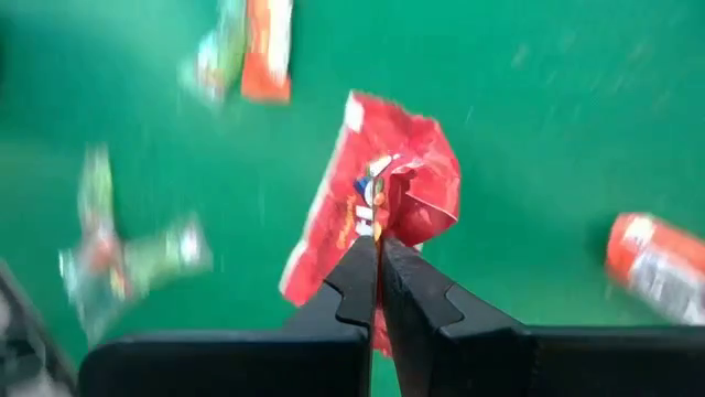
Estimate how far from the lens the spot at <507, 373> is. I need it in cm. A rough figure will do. ~4 cm
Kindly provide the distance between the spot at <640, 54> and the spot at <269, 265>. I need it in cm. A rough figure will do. ~24 cm
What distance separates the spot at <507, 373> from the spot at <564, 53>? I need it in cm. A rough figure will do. ~20 cm
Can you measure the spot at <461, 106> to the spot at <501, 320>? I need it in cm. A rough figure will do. ~16 cm
